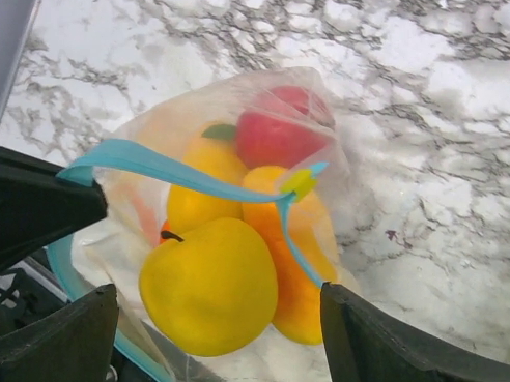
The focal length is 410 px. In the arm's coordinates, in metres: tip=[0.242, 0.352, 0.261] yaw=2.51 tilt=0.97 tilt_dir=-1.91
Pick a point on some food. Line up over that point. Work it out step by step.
Food: at (206, 281)
Where the gripper would land: (294, 281)
Error right in the image ~ -0.028 m
Error up in the image ~ 0.003 m
Image right, in the arm's axes = (cos(yaw), sin(yaw)) = (cos(2.51), sin(2.51)) = (-0.807, 0.590)
Image up, in the arm's axes = (-sin(yaw), cos(yaw)) = (-0.590, -0.807)
Move = error right * image right + error up * image up = -0.028 * (-0.807, 0.590) + 0.003 * (-0.590, -0.807) = (0.021, -0.019) m
Target = tip + move = (0.242, 0.352) + (0.021, -0.019) = (0.263, 0.333) m
Length of the move = sqrt(0.021**2 + (-0.019)**2) = 0.028 m
Lined up already (within 0.02 m)? 0.028 >= 0.02, so no
